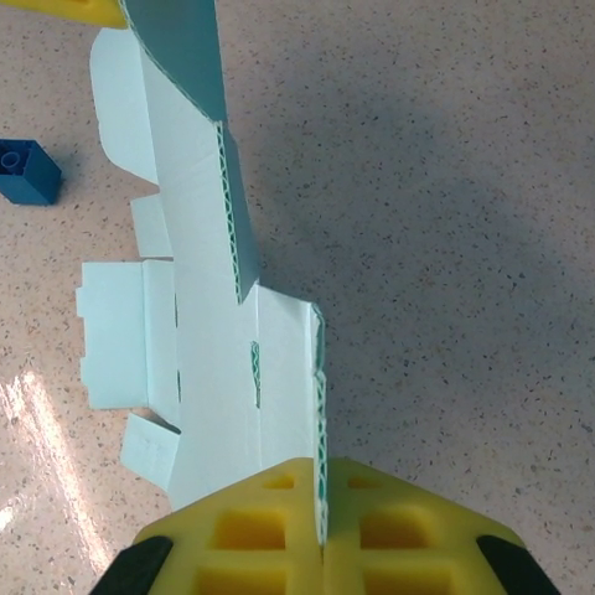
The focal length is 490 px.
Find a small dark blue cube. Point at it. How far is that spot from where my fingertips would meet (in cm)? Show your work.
Where the fingertips would meet: pixel (322, 482), depth ≈ 9.3 cm
Small dark blue cube: pixel (17, 167), depth ≈ 34.1 cm
Forward = object depth − fingertip depth = 34.1 − 9.3 = 24.8 cm
Right of the fingertips ≈ -21.3 cm
Down from the fingertips ≈ -13.0 cm
Straight-line distance = √(forward² + right² + down²) = √(24.8² + (-21.3)² + (-13.0)²) = 35.2 cm
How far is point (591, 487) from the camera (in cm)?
29.6
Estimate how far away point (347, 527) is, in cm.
6.7
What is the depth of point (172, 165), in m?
0.225
